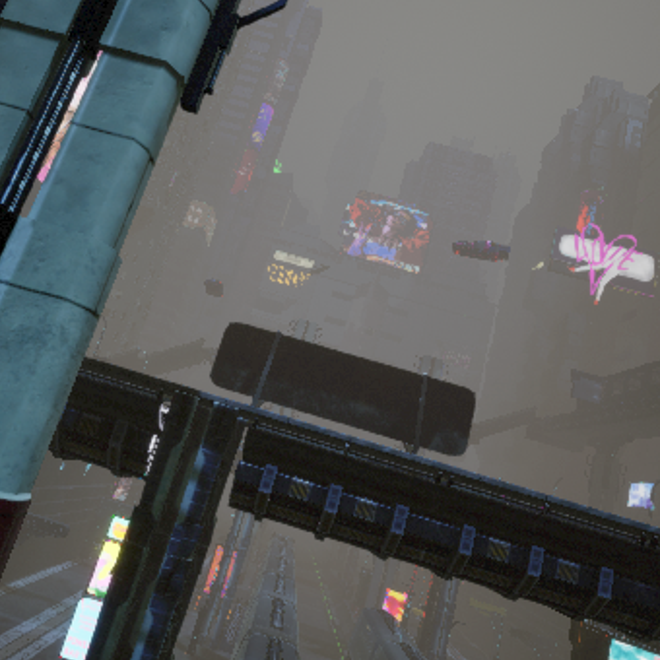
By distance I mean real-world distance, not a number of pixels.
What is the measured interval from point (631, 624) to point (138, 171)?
41.0ft

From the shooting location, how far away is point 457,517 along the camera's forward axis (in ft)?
42.1

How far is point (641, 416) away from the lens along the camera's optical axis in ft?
168

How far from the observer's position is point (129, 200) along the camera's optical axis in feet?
20.1

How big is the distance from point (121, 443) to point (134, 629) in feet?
15.5

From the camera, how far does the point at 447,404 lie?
61.6 feet

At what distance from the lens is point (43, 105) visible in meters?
5.89

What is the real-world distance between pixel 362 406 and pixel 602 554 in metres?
7.67

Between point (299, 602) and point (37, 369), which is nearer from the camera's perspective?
point (37, 369)

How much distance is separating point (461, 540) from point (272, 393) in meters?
7.71

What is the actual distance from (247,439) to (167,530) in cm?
391

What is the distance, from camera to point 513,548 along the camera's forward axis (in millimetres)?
12589

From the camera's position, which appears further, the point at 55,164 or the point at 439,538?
the point at 439,538

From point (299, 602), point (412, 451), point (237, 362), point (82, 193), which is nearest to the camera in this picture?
point (82, 193)

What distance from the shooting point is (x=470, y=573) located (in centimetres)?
1276

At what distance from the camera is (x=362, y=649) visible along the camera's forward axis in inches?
1614

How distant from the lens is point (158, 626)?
38.9 ft

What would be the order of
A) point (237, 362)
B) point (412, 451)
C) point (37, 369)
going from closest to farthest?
point (37, 369) → point (412, 451) → point (237, 362)

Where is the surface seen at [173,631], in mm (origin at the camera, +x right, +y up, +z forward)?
(-3546, -6674, 14212)

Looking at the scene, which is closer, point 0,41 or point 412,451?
point 0,41

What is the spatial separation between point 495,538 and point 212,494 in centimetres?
587

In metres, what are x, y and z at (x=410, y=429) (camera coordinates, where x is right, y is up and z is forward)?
(2.28, -2.83, 18.53)

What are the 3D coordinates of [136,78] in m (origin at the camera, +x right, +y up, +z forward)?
(-2.03, 2.64, 6.20)
